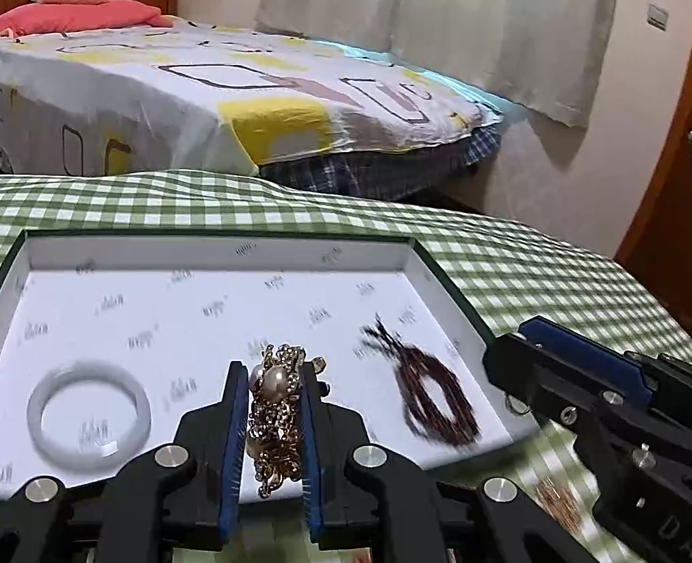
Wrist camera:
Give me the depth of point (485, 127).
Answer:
~147.0 cm
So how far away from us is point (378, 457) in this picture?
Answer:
~8.1 cm
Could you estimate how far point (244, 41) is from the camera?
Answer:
~139.9 cm
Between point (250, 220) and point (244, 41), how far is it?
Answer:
~135.6 cm
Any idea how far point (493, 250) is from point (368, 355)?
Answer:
~27.3 cm
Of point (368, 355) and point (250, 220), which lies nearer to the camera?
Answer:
point (368, 355)
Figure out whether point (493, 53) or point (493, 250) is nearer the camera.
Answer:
point (493, 250)
